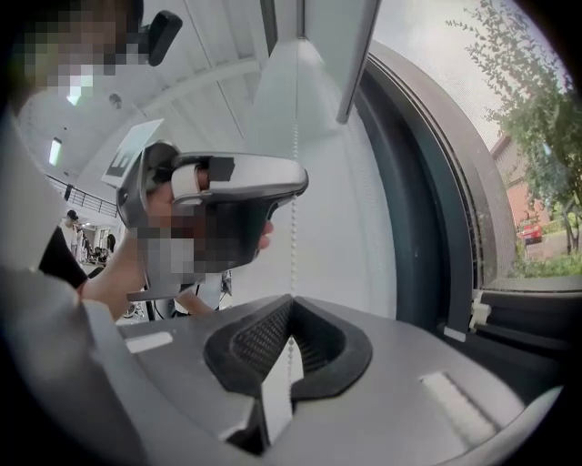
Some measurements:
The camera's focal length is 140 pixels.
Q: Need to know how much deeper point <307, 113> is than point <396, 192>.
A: 69 mm behind.
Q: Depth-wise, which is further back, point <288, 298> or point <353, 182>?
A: Point <353, 182>.
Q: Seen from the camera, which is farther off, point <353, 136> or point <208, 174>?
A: Farther: point <353, 136>
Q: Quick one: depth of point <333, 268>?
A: About 166 mm.
